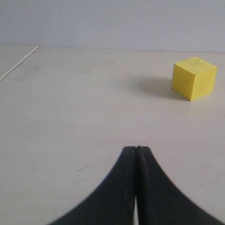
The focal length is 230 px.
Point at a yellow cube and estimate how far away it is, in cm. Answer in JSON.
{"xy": [194, 78], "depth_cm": 42.8}
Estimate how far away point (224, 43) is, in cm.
62.9
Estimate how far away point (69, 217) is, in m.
0.06
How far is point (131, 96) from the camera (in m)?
0.47
